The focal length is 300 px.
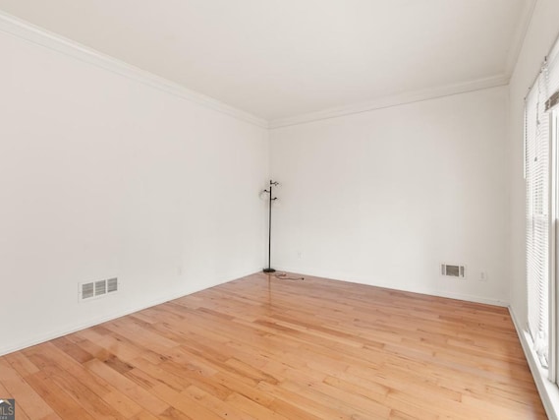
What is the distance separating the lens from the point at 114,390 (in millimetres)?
1875

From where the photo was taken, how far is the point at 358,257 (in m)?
4.55

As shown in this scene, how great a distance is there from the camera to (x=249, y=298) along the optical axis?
377cm

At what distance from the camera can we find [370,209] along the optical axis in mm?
4439

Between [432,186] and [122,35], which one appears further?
[432,186]

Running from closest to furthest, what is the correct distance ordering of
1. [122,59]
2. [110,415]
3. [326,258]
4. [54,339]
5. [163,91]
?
[110,415] → [54,339] → [122,59] → [163,91] → [326,258]

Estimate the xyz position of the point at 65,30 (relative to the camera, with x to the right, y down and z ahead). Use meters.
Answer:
(-1.88, -1.57, 2.50)

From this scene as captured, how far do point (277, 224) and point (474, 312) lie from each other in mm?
3091

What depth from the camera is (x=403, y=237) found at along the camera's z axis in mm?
4198

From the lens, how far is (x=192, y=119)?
3980 mm

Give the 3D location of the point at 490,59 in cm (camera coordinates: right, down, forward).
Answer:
(219, -156, 318)

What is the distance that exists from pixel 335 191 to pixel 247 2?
305 cm

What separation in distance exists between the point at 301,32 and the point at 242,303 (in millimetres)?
2936

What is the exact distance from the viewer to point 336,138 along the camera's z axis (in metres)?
4.74

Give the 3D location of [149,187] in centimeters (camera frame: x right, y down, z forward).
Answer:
(-154, -27, 343)

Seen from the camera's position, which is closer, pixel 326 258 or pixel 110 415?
pixel 110 415

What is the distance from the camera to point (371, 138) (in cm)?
442

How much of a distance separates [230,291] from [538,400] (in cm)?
314

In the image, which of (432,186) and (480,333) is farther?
(432,186)

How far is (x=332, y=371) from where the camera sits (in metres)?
2.15

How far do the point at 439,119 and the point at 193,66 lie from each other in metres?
3.13

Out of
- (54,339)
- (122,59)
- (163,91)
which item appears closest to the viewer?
(54,339)

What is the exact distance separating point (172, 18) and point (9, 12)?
50.1 inches
